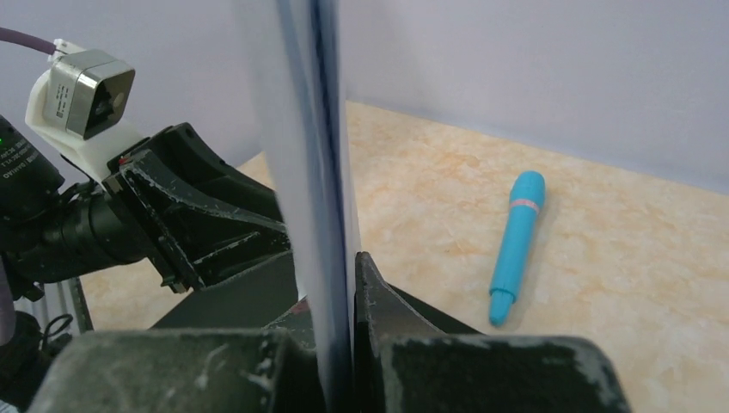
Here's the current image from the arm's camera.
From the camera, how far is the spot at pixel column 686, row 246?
around 424 mm

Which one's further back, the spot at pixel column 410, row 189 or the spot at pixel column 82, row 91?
the spot at pixel column 410, row 189

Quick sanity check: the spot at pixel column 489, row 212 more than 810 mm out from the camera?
no

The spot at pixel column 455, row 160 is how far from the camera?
around 657 mm

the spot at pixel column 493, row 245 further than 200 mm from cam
yes

